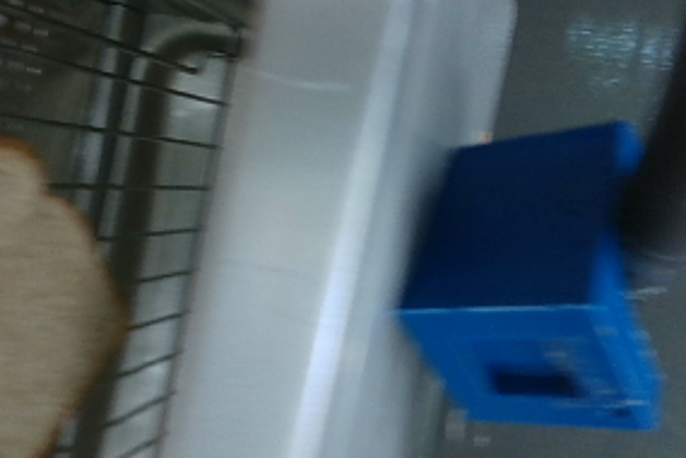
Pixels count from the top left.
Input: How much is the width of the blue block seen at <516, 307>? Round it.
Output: Around 4 cm, I'd say.
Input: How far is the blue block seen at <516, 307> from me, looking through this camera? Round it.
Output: Roughly 13 cm.
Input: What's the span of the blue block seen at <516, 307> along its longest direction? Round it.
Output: I'd guess 6 cm.
